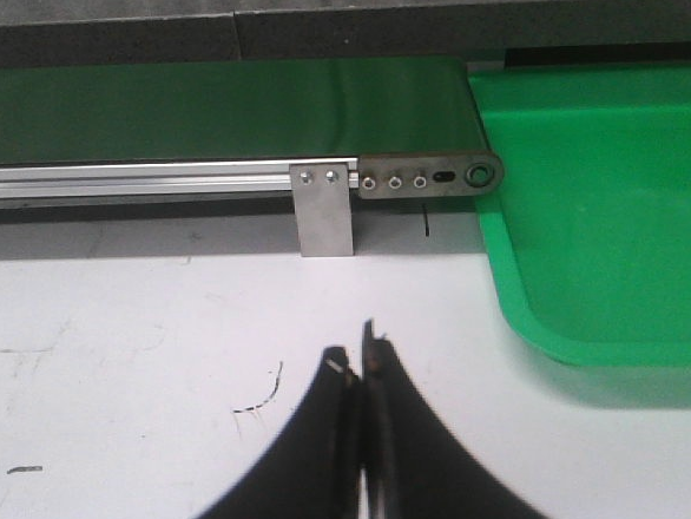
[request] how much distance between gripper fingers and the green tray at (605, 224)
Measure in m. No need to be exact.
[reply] About 0.30 m from the green tray at (605, 224).
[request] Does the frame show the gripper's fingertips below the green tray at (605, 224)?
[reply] Yes.
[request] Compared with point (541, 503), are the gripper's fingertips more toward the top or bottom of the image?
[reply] The gripper's fingertips are closer to the top edge than point (541, 503).
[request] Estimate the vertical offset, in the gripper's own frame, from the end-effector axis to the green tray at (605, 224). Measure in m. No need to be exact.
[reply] Move 0.06 m down.
